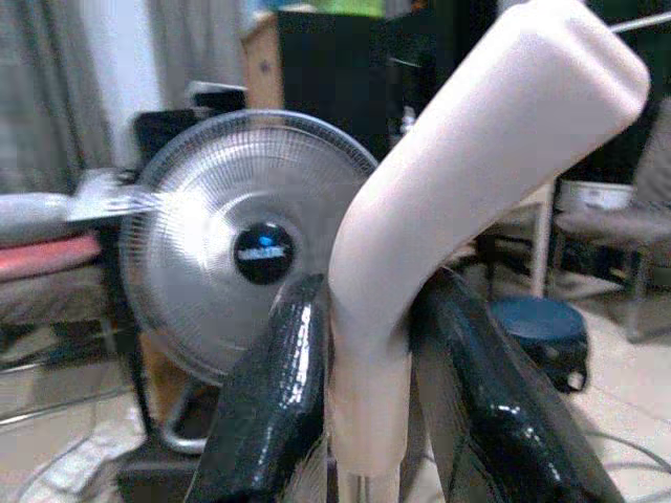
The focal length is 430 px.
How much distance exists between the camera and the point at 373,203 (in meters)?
0.075

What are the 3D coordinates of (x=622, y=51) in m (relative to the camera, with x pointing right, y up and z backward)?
(0.044, 0.030, -0.064)

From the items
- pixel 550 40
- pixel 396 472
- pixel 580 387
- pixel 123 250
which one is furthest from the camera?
pixel 580 387

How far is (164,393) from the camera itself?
994 millimetres

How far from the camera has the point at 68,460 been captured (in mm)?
1016

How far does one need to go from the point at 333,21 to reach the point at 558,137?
91.1 cm

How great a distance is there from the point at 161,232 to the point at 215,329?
18.2cm

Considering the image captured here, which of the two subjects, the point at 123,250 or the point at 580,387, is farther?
the point at 580,387

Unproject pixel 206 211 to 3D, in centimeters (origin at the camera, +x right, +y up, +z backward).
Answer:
(-21.1, 6.1, -69.3)

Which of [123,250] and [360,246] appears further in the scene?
[123,250]

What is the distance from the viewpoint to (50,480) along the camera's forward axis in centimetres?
98.9

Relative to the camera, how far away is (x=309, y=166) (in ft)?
2.353

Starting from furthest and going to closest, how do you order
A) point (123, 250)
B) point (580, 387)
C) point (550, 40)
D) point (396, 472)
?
point (580, 387), point (123, 250), point (396, 472), point (550, 40)

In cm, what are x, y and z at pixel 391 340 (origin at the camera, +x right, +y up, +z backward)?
(1.2, -1.9, -8.8)

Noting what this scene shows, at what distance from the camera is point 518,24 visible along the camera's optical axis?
62mm

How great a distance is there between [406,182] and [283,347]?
0.034 meters

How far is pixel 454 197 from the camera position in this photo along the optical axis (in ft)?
0.232

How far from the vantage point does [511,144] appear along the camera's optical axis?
0.216 feet

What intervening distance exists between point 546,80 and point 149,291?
726 mm

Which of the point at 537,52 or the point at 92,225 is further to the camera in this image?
the point at 92,225

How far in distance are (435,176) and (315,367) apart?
0.036 metres

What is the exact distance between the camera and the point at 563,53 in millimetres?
61

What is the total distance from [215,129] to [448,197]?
0.715m
